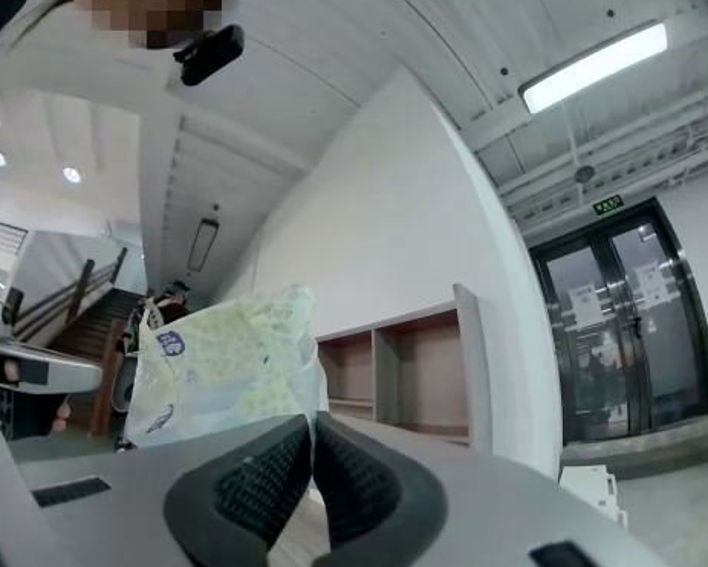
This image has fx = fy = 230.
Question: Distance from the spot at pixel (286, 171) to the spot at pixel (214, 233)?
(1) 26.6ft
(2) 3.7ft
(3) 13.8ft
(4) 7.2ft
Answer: 2

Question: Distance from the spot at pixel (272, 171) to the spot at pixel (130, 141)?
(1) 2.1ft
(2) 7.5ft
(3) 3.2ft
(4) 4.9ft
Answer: 2

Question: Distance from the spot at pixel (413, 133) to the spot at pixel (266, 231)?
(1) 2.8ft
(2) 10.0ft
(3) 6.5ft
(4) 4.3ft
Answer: 3

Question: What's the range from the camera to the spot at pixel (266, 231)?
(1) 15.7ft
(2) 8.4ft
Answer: 2

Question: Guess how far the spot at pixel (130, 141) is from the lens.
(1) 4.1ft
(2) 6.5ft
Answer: 2

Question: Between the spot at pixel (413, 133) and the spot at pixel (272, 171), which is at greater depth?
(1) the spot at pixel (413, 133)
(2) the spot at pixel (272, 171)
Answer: 2

